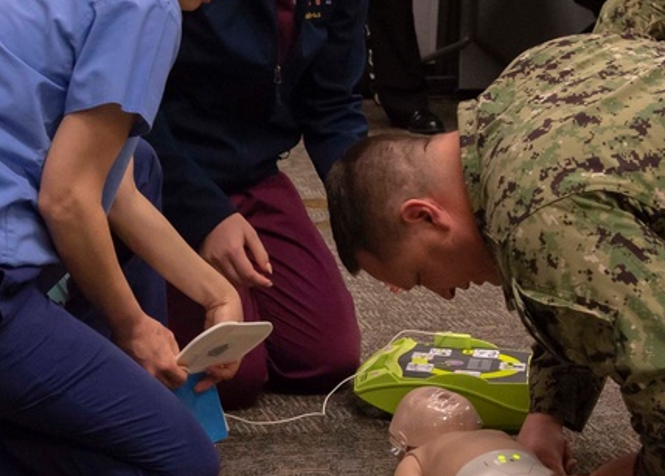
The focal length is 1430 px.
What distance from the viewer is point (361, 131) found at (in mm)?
2782

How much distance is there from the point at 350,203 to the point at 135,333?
40cm

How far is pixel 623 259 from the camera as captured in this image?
167cm

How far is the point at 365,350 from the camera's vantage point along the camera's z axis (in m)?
2.85

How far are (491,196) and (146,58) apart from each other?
482 mm

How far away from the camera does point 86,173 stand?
6.11 ft

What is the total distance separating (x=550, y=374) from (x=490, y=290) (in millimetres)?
1195

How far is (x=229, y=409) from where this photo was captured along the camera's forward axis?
2550 millimetres

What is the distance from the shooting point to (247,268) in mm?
2445

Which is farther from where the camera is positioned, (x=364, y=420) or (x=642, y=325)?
(x=364, y=420)

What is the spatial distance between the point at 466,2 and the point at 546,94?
444cm

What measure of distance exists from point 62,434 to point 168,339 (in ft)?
0.76

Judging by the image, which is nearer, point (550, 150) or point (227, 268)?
point (550, 150)

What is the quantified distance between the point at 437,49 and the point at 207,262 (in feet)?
13.4

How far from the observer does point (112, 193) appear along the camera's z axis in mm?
2011

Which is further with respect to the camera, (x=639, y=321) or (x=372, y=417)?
(x=372, y=417)

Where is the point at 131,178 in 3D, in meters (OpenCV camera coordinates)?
(-0.30, -0.09, 2.15)

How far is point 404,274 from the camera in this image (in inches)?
76.0

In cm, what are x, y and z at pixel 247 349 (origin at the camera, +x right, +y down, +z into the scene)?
(-13, 16, 215)

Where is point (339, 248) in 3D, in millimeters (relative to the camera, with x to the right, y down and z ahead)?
(9, 13, 2012)

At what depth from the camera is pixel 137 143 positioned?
2296 millimetres
